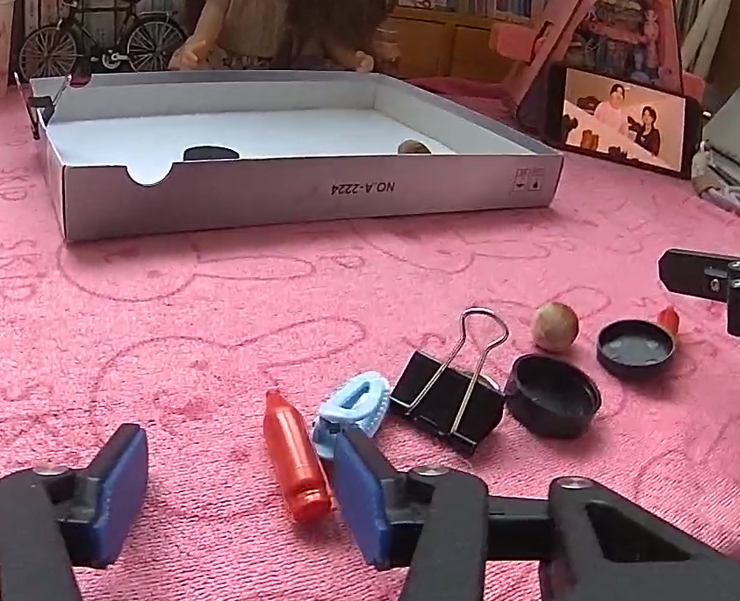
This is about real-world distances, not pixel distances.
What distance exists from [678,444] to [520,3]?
729 mm

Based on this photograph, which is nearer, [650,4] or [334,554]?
[334,554]

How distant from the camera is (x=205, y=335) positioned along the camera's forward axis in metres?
0.226

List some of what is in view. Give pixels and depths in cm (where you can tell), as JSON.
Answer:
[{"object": "white box", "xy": [303, 192], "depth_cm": 31.3}, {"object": "nut", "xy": [414, 148]}, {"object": "black cap", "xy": [211, 154]}, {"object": "black binder clip", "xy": [452, 398], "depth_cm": 19.9}, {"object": "light blue clip", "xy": [351, 403], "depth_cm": 18.8}]

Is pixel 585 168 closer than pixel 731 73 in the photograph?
Yes

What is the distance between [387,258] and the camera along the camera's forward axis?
30.5cm

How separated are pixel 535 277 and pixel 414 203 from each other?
7.9cm

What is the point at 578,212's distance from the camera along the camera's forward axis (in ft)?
1.383

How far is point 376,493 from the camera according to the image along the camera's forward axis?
0.107 m

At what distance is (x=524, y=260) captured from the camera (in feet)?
1.092

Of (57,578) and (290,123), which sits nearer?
(57,578)

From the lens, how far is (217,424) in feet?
0.613

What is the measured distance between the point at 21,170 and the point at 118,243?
0.122 metres

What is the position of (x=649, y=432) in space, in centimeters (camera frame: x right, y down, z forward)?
(10.3, 4.7, 22.0)

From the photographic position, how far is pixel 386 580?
15.1cm

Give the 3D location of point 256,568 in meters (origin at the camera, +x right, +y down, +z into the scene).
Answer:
(-0.025, 0.065, 0.146)

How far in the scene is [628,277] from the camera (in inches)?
13.35

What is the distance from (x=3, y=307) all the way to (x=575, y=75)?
1.718ft
